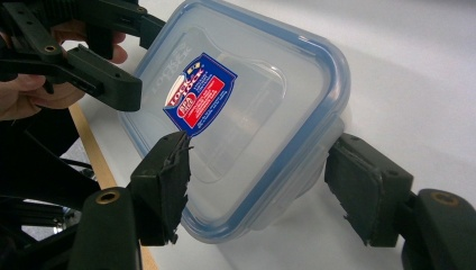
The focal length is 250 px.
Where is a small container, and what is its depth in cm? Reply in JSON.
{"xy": [245, 78], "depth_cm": 9.6}
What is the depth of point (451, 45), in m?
0.122
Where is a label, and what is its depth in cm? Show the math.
Pixel: (200, 91)
Opposite edges: (177, 125), (219, 64)
Span in pixels = sqrt((219 - 177)^2 + (125 - 64)^2) = 74 px
True span ≈ 3.2 cm
Distance from the camera = focal length * true span / span in pixels = 250 * 3.2 / 74 = 10.8 cm
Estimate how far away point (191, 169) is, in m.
0.095
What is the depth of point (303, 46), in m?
0.090
